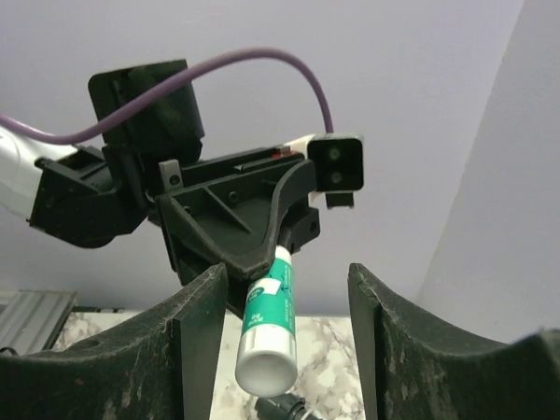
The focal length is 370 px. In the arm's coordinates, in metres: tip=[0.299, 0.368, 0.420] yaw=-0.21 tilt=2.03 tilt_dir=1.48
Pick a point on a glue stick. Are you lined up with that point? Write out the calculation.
Glue stick: pixel (266, 357)
Going straight down, the gripper lands at: (285, 280)
Error right in the image ≈ -0.003 m
Error up in the image ≈ -0.043 m
Image right, in the arm's axes = (cos(yaw), sin(yaw)) = (cos(-0.21), sin(-0.21)) = (0.978, -0.208)
Image up, in the arm's axes = (-sin(yaw), cos(yaw)) = (0.208, 0.978)
Move = error right × image right + error up × image up = -0.003 × (0.978, -0.208) + (-0.043) × (0.208, 0.978) = (-0.012, -0.041) m
New position = tip + move = (0.299, 0.368) + (-0.012, -0.041) = (0.287, 0.327) m
Length of the move = √((-0.012)² + (-0.041)²) = 0.043 m
Lined up (within 0.02 m)? 0.043 ≥ 0.02, so no
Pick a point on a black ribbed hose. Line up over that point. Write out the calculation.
Black ribbed hose: pixel (283, 413)
Going straight down, the gripper lands at: (285, 280)
Error right in the image ≈ 0.057 m
Error up in the image ≈ 0.222 m, ignoring height (the point only appears below the landing spot because of the viewpoint)
Image right, in the arm's axes = (cos(yaw), sin(yaw)) = (cos(-0.21), sin(-0.21)) = (0.978, -0.208)
Image up, in the arm's axes = (-sin(yaw), cos(yaw)) = (0.208, 0.978)
Move = error right × image right + error up × image up = 0.057 × (0.978, -0.208) + 0.222 × (0.208, 0.978) = (0.102, 0.205) m
New position = tip + move = (0.299, 0.368) + (0.102, 0.205) = (0.401, 0.573) m
Length of the move = √(0.102² + 0.205²) = 0.229 m
Lined up already (within 0.02 m)? 0.229 ≥ 0.02, so no
